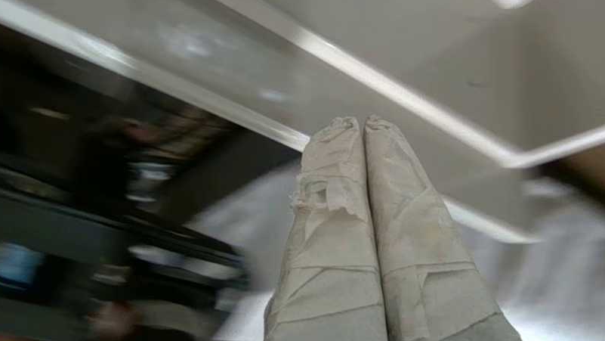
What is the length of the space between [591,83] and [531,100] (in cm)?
4.6

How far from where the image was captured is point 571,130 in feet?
1.178

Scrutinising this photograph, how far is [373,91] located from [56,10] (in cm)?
18.8

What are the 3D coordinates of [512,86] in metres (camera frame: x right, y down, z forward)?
(0.172, -0.068, 0.390)

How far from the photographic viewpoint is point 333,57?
0.299m

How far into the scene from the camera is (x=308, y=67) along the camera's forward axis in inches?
11.49

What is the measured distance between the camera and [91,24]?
8.84 inches

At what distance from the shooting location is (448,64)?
352 millimetres

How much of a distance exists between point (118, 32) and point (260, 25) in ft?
0.258

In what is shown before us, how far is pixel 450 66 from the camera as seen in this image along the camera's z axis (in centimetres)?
35.3

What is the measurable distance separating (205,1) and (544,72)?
0.278m

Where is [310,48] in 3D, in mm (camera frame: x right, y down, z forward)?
(5, -73, 291)

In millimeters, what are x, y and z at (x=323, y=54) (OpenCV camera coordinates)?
(13, -70, 297)

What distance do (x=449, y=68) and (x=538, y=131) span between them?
93 mm

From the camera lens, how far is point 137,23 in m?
0.238

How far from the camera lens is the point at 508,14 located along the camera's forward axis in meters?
0.407

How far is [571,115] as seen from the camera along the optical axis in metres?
0.362
